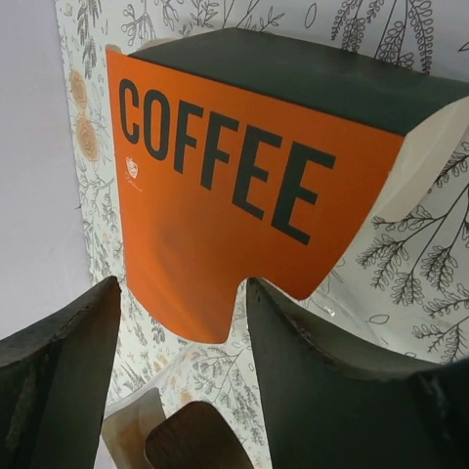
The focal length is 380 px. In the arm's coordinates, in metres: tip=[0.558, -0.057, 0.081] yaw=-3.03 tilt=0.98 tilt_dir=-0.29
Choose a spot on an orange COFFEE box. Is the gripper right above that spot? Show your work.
Orange COFFEE box: at (231, 195)
Going straight down, the gripper lands at: (196, 281)
Gap right in the picture ≈ 0.017 m
Gap up in the picture ≈ 0.043 m
Picture right, in the arm's axes = (cos(yaw), sin(yaw)) = (cos(-3.03), sin(-3.03)) = (-0.994, -0.111)
Picture up, in the arm's axes = (-sin(yaw), cos(yaw)) = (0.111, -0.994)
Move = gap right * picture right + gap up * picture up = 0.017 * (-0.994, -0.111) + 0.043 * (0.111, -0.994) = (-0.012, -0.045) m
New position = tip + move = (0.558, -0.057) + (-0.012, -0.045) = (0.546, -0.102) m
Length of the move = sqrt((-0.012)^2 + (-0.045)^2) = 0.047 m
Lined up (within 0.02 m)? 0.047 >= 0.02, so no
